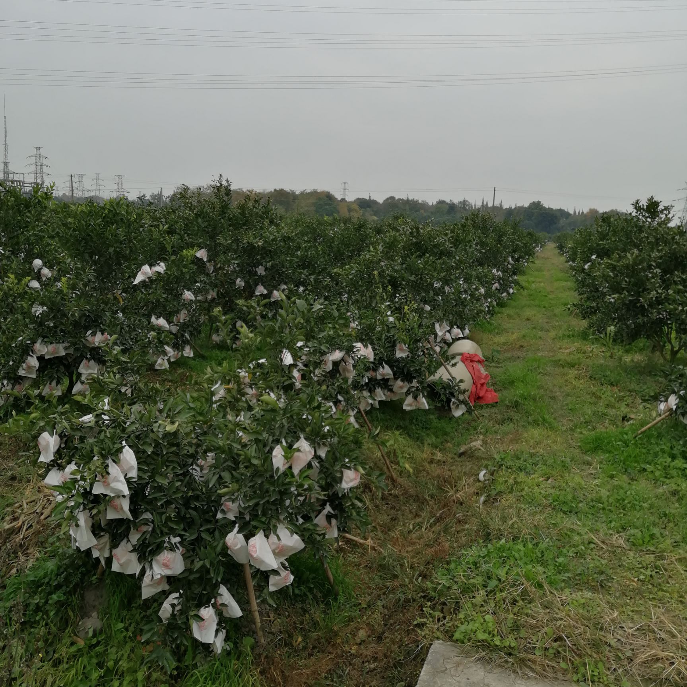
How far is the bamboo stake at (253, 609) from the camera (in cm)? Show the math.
Edge pixels: (245, 563), (261, 646)
Real size ≈ 41.0 cm
Size in the image = √((261 - 245)² + (646 - 563)²) = 85 px
Focal length ≈ 530 px
Depth = focal length × real size / size in the image = 530 × 41.0 / 85 = 255.6 cm
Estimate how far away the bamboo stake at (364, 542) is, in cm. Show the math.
Edge pixels: (342, 533), (382, 551)
Real size ≈ 29.0 cm
Size in the image = √((382 - 342)² + (551 - 533)²) = 44 px
Depth = focal length × real size / size in the image = 530 × 29.0 / 44 = 349.3 cm
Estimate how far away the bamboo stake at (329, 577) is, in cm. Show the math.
Edge pixels: (321, 554), (337, 596)
Real size ≈ 25.5 cm
Size in the image = √((337 - 321)² + (596 - 554)²) = 45 px
Depth = focal length × real size / size in the image = 530 × 25.5 / 45 = 300.3 cm
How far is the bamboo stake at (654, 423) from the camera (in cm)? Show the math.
Edge pixels: (634, 437), (672, 410)
Real size ≈ 41.0 cm
Size in the image = √((672 - 634)² + (437 - 410)²) = 47 px
Depth = focal length × real size / size in the image = 530 × 41.0 / 47 = 462.3 cm
